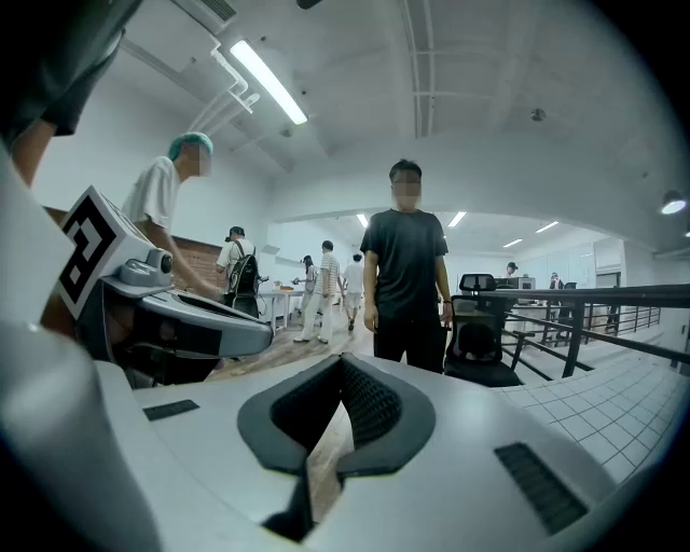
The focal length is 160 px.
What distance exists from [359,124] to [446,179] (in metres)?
1.611

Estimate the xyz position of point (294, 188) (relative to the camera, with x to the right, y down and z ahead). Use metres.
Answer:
(-0.922, -1.691, 2.957)

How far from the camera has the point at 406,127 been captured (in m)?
1.952

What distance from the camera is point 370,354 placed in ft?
7.162

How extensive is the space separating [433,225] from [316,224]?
4.411 m

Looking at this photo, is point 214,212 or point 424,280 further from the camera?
point 214,212

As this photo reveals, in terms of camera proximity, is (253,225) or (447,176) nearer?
(447,176)

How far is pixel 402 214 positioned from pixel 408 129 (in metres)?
2.340

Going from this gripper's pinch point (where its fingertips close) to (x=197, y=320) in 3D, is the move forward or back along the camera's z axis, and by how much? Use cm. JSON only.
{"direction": "back", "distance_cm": 1.9}

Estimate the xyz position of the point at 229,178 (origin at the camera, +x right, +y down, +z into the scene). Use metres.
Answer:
(-1.950, -1.650, 2.268)

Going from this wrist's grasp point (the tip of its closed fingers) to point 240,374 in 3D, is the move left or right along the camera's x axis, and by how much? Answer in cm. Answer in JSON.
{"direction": "left", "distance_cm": 101.7}

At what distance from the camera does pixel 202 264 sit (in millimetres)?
2058

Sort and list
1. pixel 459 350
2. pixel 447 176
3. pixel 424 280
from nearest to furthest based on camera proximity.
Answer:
pixel 424 280, pixel 459 350, pixel 447 176

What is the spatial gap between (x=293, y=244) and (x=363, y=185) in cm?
233.3

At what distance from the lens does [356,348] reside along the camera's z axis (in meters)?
2.378

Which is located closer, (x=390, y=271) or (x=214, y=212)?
(x=390, y=271)

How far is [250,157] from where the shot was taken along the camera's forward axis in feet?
8.208

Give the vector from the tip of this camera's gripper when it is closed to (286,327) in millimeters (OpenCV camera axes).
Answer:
(-1151, 1081, 3130)

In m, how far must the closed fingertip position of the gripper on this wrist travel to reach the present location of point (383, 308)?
0.786

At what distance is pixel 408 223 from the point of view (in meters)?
0.848

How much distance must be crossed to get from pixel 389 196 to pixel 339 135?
4.674 feet

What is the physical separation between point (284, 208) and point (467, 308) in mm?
3329

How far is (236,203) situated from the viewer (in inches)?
97.92

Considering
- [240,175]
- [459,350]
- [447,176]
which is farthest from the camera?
[240,175]

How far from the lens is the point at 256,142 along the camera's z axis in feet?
7.076

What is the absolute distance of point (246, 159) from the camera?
2481 millimetres

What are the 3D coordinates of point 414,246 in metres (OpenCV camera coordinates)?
(0.385, -0.142, 0.810)
